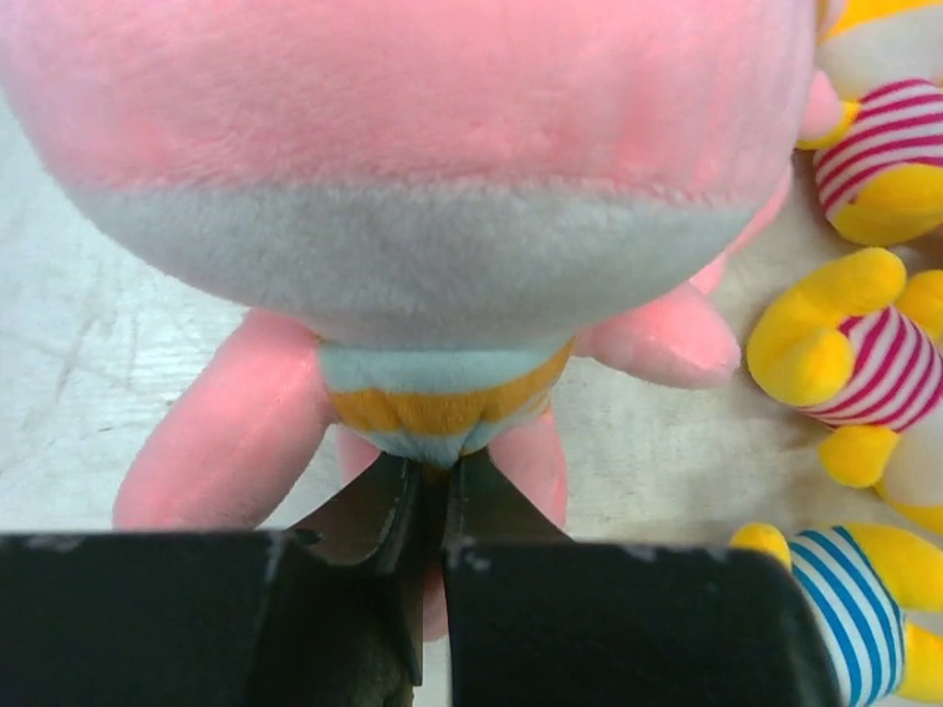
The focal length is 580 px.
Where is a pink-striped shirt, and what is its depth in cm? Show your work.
Location: (895, 386)
Endpoints: (861, 425), (911, 321)
Apparent size = √((911 − 861)² + (425 − 321)²) = 115 px
Real size ≈ 6.1 cm
Distance = focal length × real size / apparent size = 580 × 6.1 / 115 = 30.8 cm
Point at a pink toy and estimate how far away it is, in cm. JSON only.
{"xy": [476, 192], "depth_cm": 6.1}
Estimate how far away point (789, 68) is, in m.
0.066
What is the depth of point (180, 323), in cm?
27.9
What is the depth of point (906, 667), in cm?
27.8
